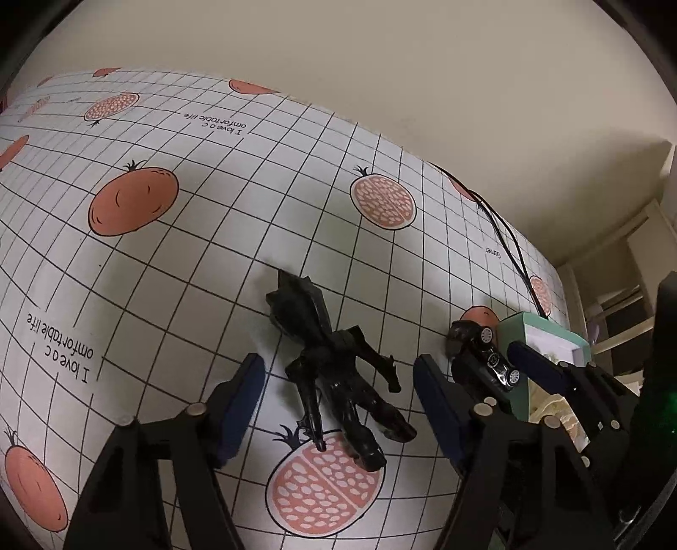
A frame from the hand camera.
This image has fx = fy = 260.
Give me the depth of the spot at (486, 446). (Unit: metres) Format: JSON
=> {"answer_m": 0.055}
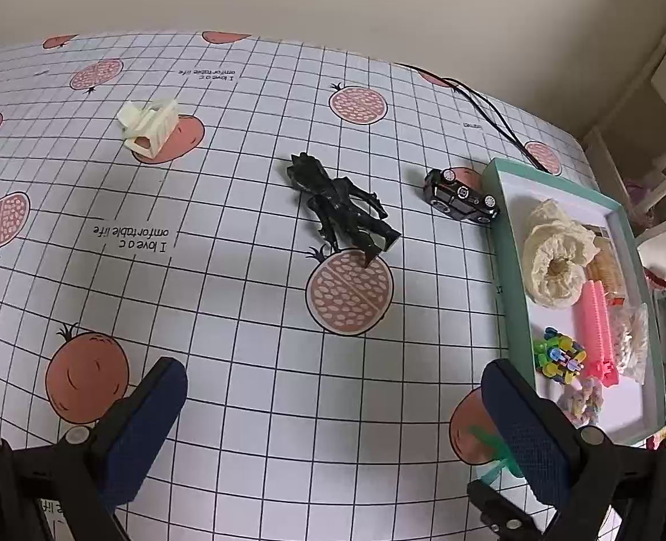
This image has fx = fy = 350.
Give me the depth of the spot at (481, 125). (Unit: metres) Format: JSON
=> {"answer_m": 0.387}
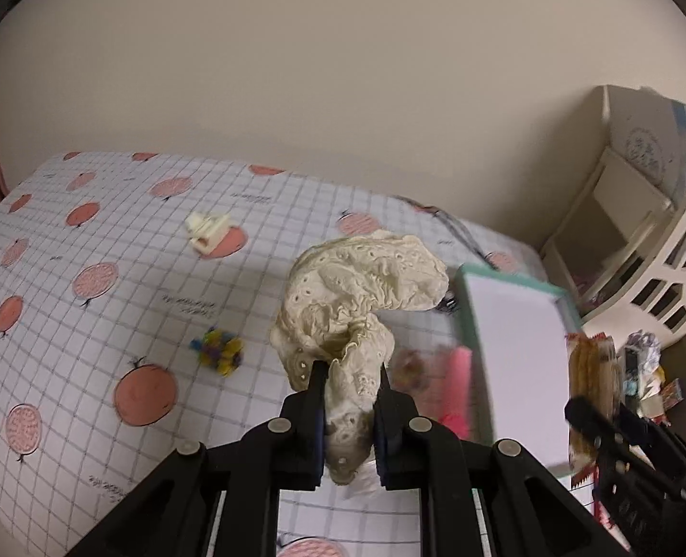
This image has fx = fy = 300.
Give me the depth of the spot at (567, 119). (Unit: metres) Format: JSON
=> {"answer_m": 0.388}
